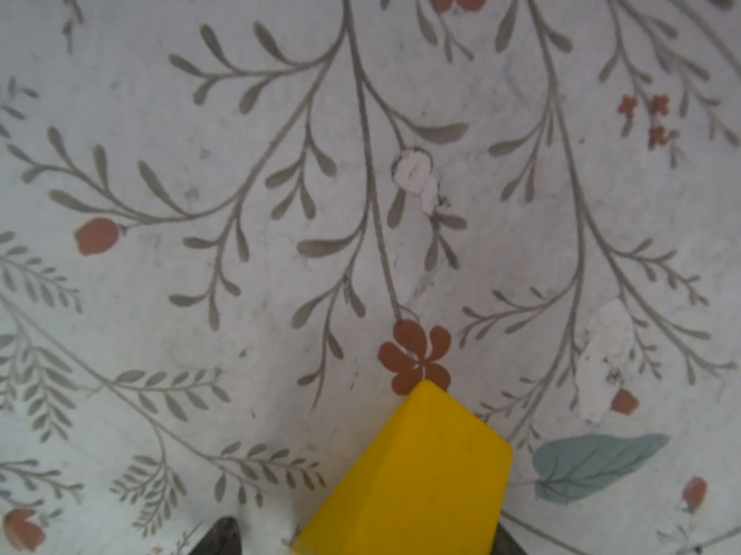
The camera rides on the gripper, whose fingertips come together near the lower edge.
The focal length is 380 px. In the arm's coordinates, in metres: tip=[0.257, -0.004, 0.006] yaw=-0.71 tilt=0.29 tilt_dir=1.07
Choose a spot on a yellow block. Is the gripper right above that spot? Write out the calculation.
Yellow block: at (411, 514)
Spot straight below the gripper: (358, 525)
Offset right in the picture ≈ 0.011 m
Offset up in the picture ≈ 0.018 m
Picture right, in the arm's axes = (cos(yaw), sin(yaw)) = (cos(-0.71), sin(-0.71)) = (0.758, -0.652)
Picture up, in the arm's axes = (-sin(yaw), cos(yaw)) = (0.652, 0.758)
Move = offset right × picture right + offset up × picture up = 0.011 × (0.758, -0.652) + 0.018 × (0.652, 0.758) = (0.020, 0.006) m
New position = tip + move = (0.257, -0.004) + (0.020, 0.006) = (0.277, 0.002) m
Length of the move = √(0.020² + 0.006²) = 0.021 m
Lined up (within 0.02 m)? 0.021 ≥ 0.02, so no
